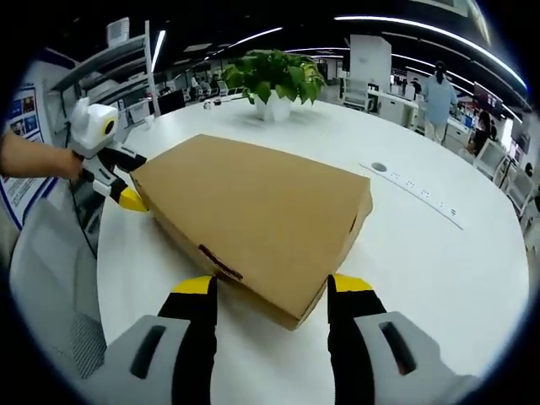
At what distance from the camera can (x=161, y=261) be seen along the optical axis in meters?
0.20

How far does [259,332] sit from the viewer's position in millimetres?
141

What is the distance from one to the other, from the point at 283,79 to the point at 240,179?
0.52 meters

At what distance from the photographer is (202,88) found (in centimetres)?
518.7

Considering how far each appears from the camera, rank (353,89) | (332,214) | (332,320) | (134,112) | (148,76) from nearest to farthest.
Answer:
(332,320) → (332,214) → (148,76) → (134,112) → (353,89)

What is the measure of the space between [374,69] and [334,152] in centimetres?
547.9

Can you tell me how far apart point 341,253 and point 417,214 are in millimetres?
254

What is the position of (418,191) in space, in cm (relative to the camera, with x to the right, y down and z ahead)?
(31.3, -1.6, 28.3)

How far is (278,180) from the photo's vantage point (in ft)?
0.52

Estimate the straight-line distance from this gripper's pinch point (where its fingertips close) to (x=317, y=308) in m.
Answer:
0.07

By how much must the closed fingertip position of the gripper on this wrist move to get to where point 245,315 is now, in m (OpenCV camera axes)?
(-0.037, 0.065, 0.028)

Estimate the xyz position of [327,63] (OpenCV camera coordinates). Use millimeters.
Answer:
(1972, -4711, 4622)

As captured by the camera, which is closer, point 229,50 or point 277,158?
point 277,158

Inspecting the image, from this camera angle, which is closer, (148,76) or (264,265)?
(264,265)

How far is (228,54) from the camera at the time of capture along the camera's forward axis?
4.87m

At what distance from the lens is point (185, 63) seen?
451.4cm

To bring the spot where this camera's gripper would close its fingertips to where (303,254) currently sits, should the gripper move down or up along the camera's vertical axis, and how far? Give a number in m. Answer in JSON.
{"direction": "up", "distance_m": 0.022}

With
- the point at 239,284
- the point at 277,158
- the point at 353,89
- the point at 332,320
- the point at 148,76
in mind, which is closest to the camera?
the point at 332,320

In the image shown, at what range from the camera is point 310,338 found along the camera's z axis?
131 mm

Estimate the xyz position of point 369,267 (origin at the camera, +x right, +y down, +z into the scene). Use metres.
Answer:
(0.122, 0.085, 0.183)

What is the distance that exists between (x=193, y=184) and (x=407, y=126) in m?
3.46

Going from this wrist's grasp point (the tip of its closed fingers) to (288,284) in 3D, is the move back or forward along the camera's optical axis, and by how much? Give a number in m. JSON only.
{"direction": "back", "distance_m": 0.038}

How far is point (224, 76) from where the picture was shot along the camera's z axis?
1.801ft

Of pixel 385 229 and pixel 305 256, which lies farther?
pixel 385 229

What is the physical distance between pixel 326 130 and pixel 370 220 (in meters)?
0.40

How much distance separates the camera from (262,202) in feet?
0.46

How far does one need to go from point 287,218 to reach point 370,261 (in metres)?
0.15
